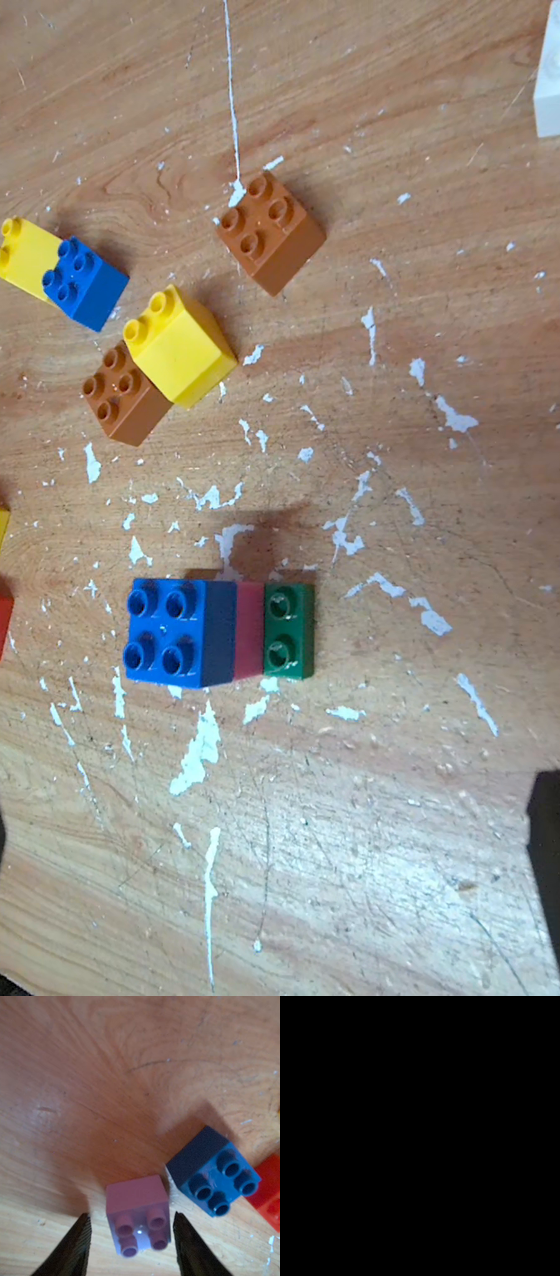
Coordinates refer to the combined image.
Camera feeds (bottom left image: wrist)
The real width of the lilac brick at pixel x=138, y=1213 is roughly 3cm.
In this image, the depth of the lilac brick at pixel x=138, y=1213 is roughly 8cm.
